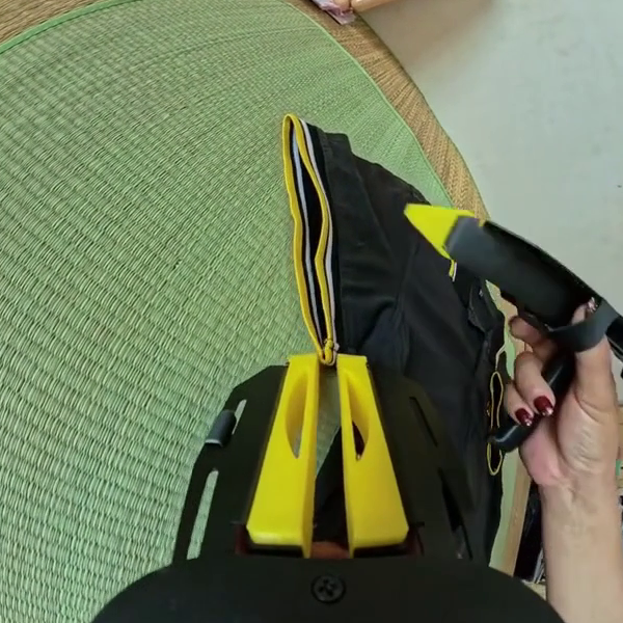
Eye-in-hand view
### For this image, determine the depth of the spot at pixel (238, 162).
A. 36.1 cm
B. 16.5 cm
B

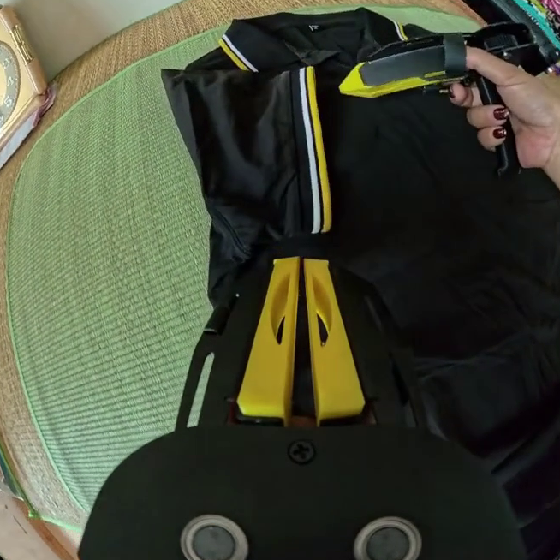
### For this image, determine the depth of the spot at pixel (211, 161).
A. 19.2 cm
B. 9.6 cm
A

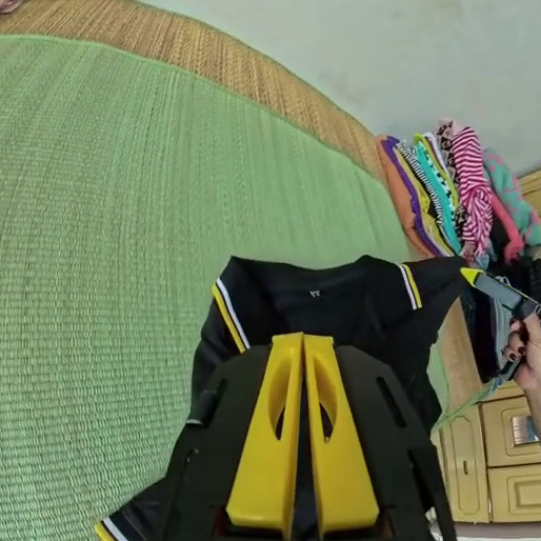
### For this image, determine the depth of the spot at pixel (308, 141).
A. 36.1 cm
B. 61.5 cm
B

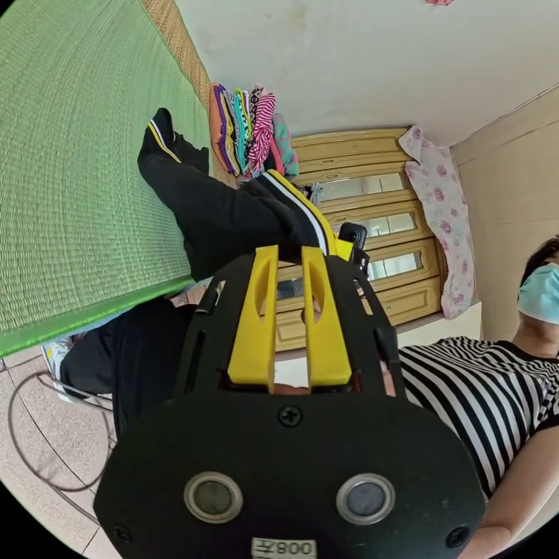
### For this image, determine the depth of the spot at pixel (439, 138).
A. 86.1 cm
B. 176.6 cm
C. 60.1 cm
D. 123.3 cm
B

